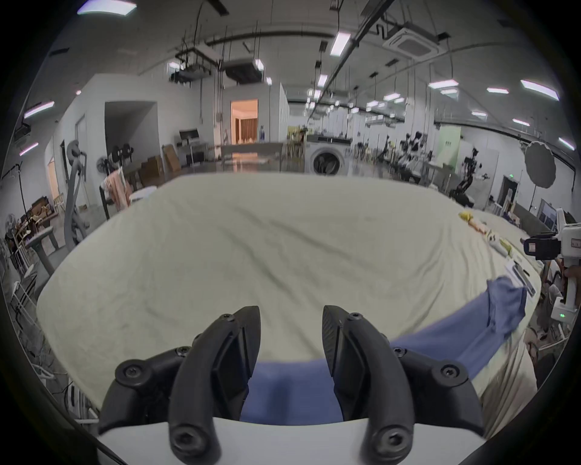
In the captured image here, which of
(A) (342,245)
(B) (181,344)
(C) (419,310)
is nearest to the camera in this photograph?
(B) (181,344)

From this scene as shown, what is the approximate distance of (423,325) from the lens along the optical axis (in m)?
0.207

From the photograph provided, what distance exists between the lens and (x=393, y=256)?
1.183 feet

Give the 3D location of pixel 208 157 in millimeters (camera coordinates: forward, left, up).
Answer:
(5631, 3111, 2863)

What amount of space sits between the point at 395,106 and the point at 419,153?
4298mm

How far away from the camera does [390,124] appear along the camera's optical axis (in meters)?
6.112

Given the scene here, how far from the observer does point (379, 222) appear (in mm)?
499

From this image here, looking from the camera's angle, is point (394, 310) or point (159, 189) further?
point (159, 189)

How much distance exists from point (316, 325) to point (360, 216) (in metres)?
0.396

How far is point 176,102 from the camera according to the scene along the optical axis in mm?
3722

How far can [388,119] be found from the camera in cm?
604.2

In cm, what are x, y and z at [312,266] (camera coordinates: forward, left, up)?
(32.7, -4.1, -6.6)

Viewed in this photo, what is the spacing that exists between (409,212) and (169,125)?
20.959ft

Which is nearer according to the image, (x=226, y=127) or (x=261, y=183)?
(x=261, y=183)

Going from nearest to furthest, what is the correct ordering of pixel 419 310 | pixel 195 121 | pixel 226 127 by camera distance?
1. pixel 419 310
2. pixel 195 121
3. pixel 226 127

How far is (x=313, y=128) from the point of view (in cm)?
666.2

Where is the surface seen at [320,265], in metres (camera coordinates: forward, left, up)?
(0.330, -0.059, -0.065)

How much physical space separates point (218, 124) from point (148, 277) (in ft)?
23.942

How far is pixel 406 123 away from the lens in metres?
5.090

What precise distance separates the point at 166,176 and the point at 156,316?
5347 millimetres

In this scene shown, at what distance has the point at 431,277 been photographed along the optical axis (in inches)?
11.74

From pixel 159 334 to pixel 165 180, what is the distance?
4.823 metres

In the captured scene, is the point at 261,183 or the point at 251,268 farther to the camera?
the point at 261,183
